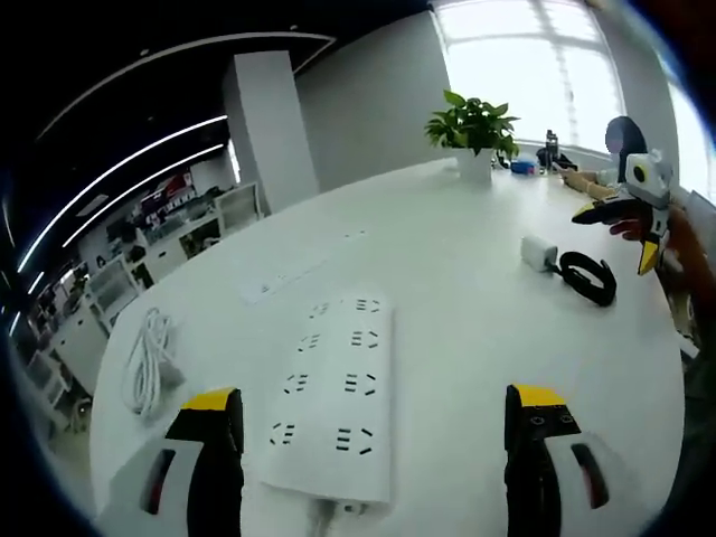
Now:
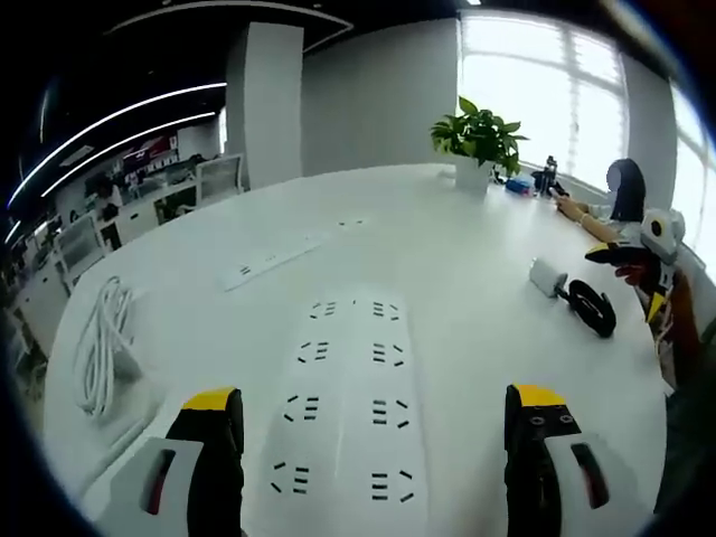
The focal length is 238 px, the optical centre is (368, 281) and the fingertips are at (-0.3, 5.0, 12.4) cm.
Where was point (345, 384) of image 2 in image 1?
[327, 363]
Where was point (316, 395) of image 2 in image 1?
[306, 373]
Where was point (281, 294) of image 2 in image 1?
[292, 304]
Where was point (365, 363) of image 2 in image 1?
[344, 347]
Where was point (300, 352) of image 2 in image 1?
[300, 345]
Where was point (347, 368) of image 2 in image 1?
[330, 352]
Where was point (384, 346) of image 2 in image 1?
[361, 332]
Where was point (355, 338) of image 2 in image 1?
[339, 329]
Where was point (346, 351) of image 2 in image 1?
[330, 339]
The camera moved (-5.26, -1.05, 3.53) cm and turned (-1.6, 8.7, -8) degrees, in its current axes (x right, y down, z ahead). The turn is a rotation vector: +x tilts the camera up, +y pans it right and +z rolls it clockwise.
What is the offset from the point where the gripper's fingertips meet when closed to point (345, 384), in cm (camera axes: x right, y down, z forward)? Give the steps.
In image 1: (327, 363)
Lens distortion: small
Corrected for the turn = (327, 363) rotated by (1.6, -8.7, 8) degrees = (278, 350)
Shift in x = 278 - 345 = -67 px
Pixels from centre = 278 - 368 = -90 px
Depth = (focal length × move right - pixels from centre × move ahead) / shift = (238 × (-5.26) - (-90) × 3.53) / (-67) = (-1251.88 - (-317.7)) / (-67) = -934.18 / (-67) = 13.9 cm
Right of the camera ≈ -1.5 cm
Down from the camera ≈ 6.4 cm
Offset = (right, down, depth) - fingertips = (-1.5, 6.4, 13.9) - (-0.3, 5.0, 12.4) = (-1.2, 1.4, 1.5) cm
Between the fingers? maybe
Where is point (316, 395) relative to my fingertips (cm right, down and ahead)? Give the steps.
In image 1: (306, 373)
Lens distortion: small
Corrected for the turn = (306, 373) rotated by (1.6, -8.7, 8) degrees = (254, 358)
Shift in x = 254 - 316 = -62 px
Pixels from centre = 254 - 368 = -114 px
Depth = (focal length × move right - pixels from centre × move ahead) / shift = (238 × (-5.26) - (-114) × 3.53) / (-62) = (-1251.88 - (-402.42)) / (-62) = -849.46 / (-62) = 13.7 cm
Right of the camera ≈ -3.4 cm
Down from the camera ≈ 7.3 cm
Offset = (right, down, depth) - fingertips = (-3.4, 7.3, 13.7) - (-0.3, 5.0, 12.4) = (-3.1, 2.3, 1.3) cm
Between the fingers? no
